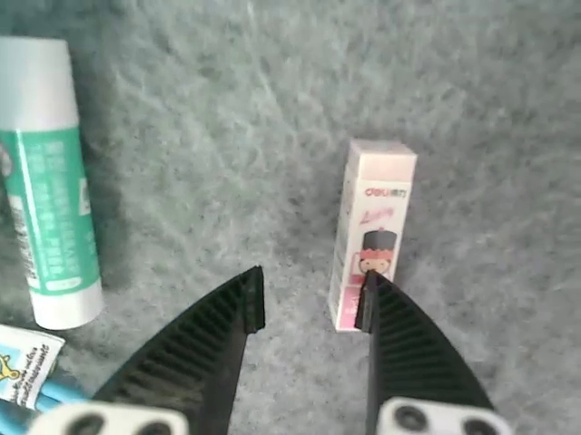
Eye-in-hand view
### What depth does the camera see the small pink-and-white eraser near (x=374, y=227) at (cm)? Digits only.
11.8

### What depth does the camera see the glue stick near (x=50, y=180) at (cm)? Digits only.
11.0

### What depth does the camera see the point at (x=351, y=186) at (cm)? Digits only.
11.7

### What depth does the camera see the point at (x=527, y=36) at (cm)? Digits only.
11.3

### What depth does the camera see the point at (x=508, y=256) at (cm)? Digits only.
13.7

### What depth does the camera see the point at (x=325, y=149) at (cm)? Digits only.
12.4

